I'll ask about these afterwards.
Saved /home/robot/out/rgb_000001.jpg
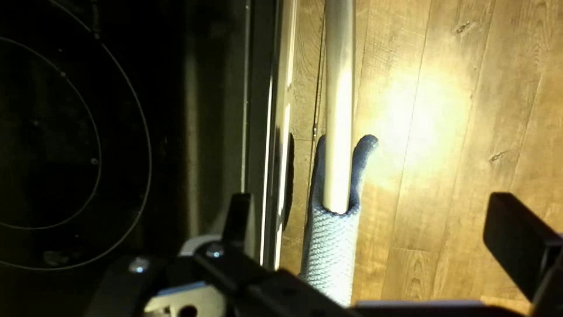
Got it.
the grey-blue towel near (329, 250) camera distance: 0.391 m
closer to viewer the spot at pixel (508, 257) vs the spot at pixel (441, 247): The spot at pixel (508, 257)
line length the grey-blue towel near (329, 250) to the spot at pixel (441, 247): 1.033 m
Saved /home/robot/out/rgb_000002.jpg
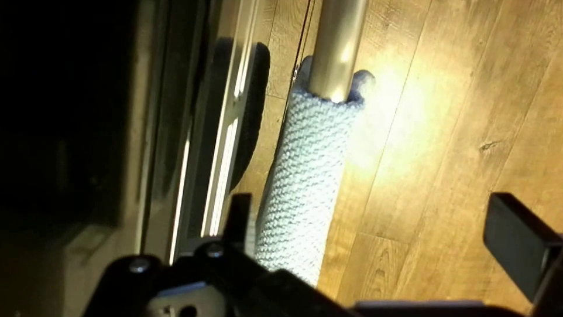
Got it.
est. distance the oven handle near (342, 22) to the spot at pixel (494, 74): 0.936 m
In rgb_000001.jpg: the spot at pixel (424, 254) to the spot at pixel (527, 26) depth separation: 0.251 m
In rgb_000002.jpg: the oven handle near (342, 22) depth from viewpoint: 0.220 m
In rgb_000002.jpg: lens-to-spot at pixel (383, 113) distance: 1.083 m
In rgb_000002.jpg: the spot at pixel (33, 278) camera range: 0.215 m
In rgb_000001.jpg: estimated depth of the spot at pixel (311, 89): 1.196 m
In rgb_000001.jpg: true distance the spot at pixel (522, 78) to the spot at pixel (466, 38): 0.184 m
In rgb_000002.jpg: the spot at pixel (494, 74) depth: 1.016 m
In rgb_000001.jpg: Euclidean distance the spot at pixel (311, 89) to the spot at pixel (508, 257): 1.077 m
